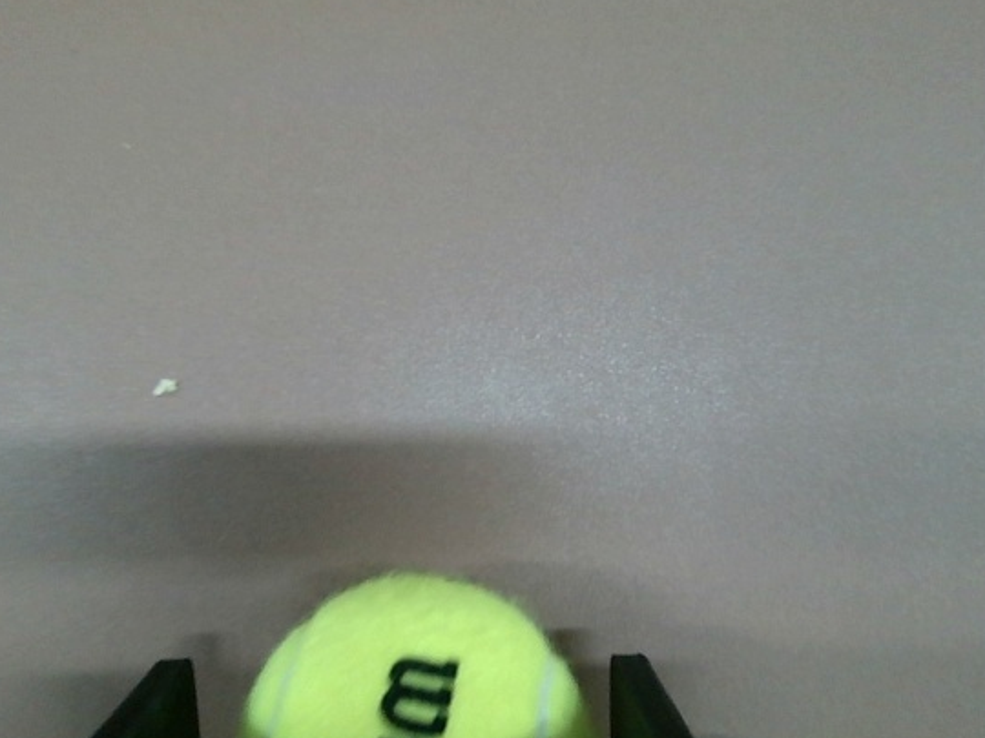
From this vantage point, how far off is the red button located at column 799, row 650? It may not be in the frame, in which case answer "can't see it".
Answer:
can't see it
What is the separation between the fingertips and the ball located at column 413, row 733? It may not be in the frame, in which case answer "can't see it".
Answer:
41 mm
